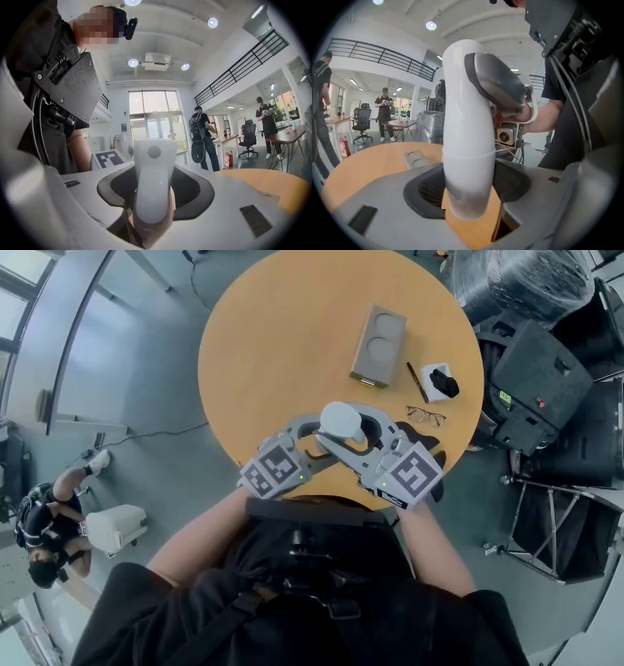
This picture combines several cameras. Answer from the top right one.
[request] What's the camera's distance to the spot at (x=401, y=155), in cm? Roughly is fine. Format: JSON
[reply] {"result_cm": 57}
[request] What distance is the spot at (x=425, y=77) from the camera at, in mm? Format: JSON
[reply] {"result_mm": 4881}
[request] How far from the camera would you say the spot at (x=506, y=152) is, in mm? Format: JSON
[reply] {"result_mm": 1793}
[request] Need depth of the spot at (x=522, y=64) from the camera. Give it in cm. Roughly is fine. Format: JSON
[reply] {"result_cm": 536}
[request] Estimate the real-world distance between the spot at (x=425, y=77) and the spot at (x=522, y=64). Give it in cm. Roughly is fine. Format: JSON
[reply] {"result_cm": 946}
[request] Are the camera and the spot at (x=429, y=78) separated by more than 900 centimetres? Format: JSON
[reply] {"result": false}
